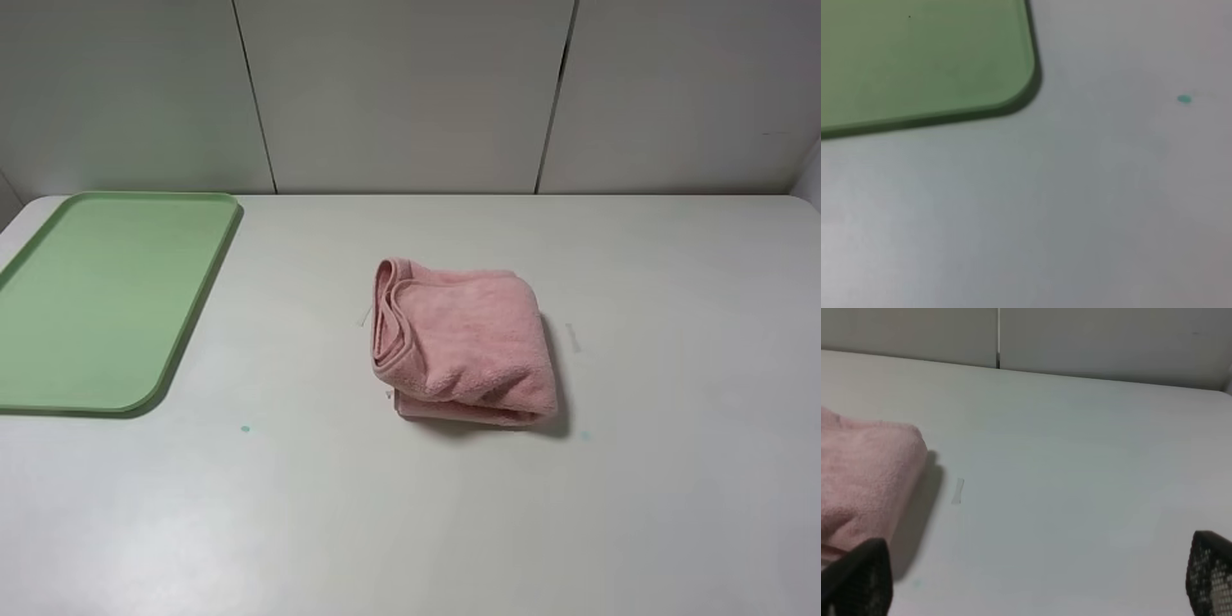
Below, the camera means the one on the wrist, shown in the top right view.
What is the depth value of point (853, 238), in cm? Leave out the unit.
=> 27
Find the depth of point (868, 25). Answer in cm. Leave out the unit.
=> 30
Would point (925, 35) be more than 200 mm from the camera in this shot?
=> Yes.
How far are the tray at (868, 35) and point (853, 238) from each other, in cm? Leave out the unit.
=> 14
